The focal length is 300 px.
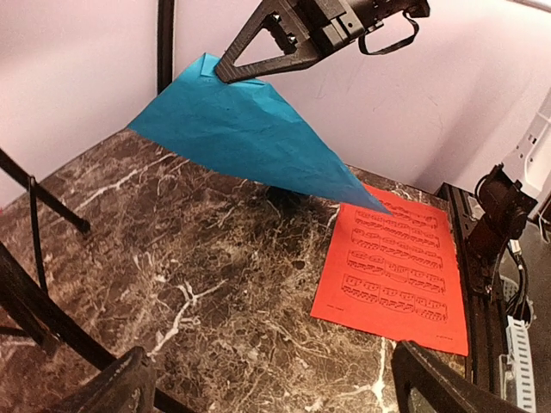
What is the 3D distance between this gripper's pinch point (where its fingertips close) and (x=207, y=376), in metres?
0.19

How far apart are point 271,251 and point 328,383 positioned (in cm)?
18.0

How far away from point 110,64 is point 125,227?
384 millimetres

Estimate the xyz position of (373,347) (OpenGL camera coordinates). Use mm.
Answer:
(114, -152, -284)

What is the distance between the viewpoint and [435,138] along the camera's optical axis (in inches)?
21.48

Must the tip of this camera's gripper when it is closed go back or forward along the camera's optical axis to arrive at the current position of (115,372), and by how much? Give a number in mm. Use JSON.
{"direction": "back", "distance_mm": 23}

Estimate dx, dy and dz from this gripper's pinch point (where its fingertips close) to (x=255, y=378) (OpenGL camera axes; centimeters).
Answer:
(-1.5, -10.7, -15.6)

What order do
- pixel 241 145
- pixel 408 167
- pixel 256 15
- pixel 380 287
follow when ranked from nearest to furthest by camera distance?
pixel 256 15 < pixel 241 145 < pixel 380 287 < pixel 408 167

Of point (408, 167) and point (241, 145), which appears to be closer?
point (241, 145)

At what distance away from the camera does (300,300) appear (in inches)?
12.77

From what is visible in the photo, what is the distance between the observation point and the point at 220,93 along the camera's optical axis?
222 millimetres

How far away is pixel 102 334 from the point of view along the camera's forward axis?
0.833ft

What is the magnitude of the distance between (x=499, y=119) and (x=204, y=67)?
590mm

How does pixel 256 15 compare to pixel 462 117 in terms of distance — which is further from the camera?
pixel 462 117

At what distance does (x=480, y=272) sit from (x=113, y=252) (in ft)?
1.74

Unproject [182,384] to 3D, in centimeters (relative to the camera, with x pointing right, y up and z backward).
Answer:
(-8.0, -16.3, -23.3)

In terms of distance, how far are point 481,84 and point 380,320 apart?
49.3cm

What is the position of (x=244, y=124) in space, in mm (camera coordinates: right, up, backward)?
(-20, 70, -241)

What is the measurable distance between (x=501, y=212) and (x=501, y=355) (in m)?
0.20

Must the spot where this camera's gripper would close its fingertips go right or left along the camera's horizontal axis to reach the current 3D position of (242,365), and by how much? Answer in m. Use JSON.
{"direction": "left", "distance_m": 0.028}

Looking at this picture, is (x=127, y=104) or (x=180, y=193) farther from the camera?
(x=127, y=104)

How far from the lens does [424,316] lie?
316mm

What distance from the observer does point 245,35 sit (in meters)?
0.20

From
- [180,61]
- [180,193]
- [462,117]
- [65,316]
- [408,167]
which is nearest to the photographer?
[65,316]

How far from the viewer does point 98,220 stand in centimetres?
37.6

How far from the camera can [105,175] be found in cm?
45.9

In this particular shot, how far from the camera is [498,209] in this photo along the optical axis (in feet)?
1.08
